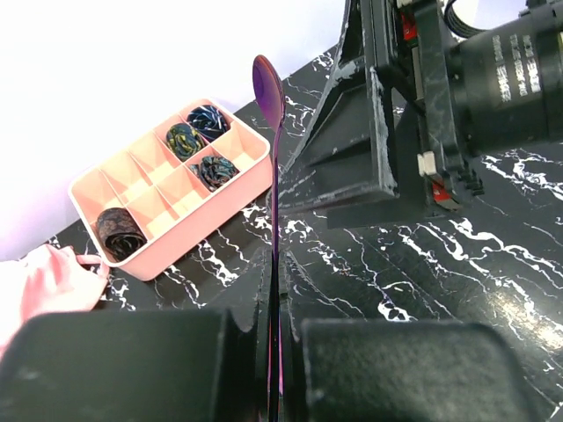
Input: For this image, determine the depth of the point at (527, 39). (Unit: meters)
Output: ~0.136 m
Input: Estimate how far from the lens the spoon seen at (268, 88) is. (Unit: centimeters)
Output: ~19.0 cm
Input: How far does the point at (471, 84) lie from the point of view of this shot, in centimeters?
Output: ~14.7 cm
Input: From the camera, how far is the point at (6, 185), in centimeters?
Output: ~55.5 cm
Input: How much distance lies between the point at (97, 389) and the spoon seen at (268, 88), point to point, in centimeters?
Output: ~18.2 cm
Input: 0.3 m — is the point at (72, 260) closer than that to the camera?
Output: no
